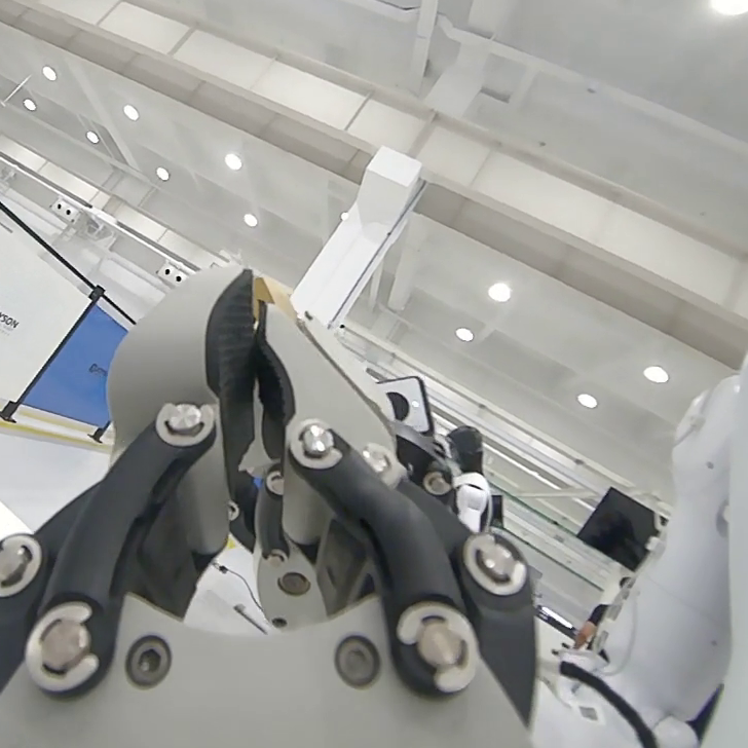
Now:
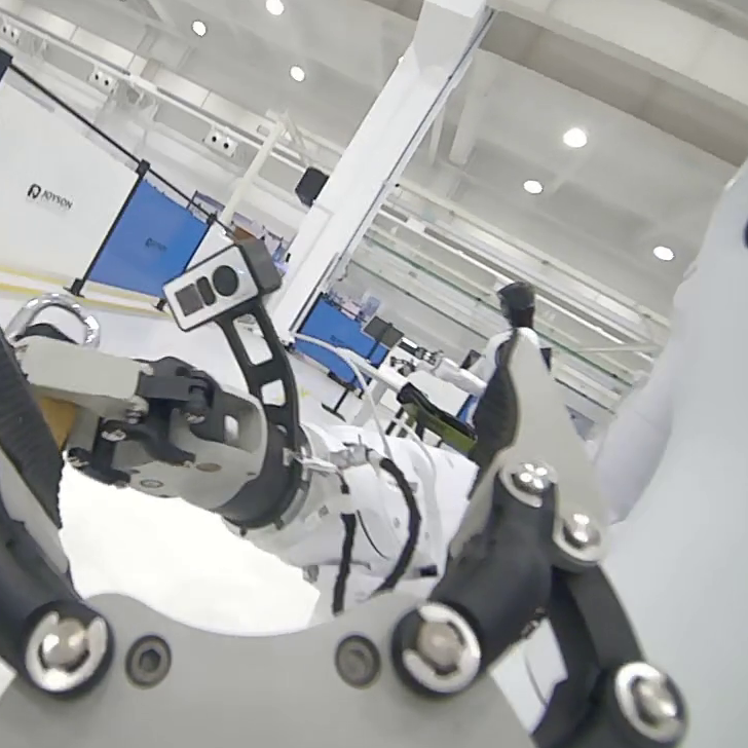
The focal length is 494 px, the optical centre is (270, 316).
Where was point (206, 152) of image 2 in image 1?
[158, 283]
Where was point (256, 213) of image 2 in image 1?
hidden
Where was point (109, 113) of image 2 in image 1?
[66, 240]
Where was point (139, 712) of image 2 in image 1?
on the gripper
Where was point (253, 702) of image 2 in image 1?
on the gripper
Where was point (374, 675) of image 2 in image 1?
on the gripper
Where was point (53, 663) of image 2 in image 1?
on the gripper
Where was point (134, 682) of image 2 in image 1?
on the gripper
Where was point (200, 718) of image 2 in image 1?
on the gripper
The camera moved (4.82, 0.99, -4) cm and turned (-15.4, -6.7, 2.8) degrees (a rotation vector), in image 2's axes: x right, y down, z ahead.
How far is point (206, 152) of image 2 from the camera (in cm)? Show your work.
Match in image 1: (158, 283)
Lens distortion: small
Without the rotation = (158, 283) rotated by (15.4, 6.7, -2.8) degrees = (208, 150)
Shift in x = 208 − 206 = 2 px, too small to triangulate
Depth ≈ 701.0 cm
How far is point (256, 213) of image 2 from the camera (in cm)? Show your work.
Match in image 1: hidden, so can't triangulate
Depth ≈ 677.8 cm
